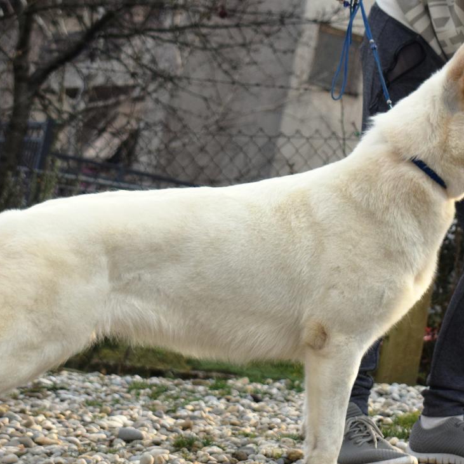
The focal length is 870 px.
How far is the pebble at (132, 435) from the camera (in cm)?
437.5
